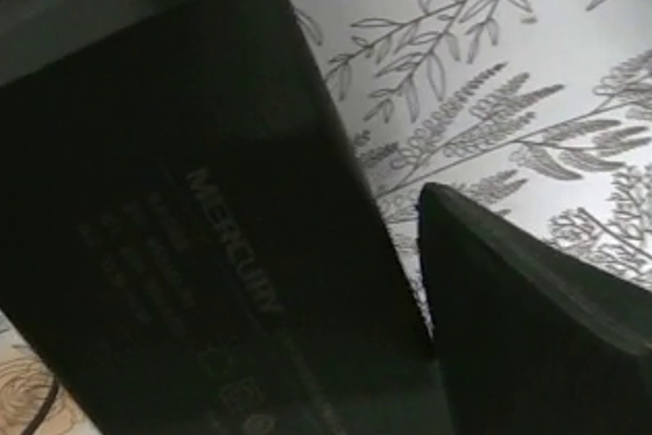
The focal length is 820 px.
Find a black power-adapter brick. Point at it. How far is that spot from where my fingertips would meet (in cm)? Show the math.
Where the fingertips would meet: at (198, 205), depth ≈ 14.9 cm
Black power-adapter brick: at (125, 148), depth ≈ 10.8 cm
Forward = object depth - fingertip depth = 10.8 - 14.9 = -4.1 cm
Right of the fingertips ≈ -0.9 cm
Down from the fingertips ≈ -1.3 cm
Total distance = sqrt(forward^2 + right^2 + down^2) = sqrt((-4.1)^2 + (-0.9)^2 + (-1.3)^2) = 4.4 cm
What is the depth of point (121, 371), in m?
0.127
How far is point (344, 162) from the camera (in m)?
0.113
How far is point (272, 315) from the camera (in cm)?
12.5
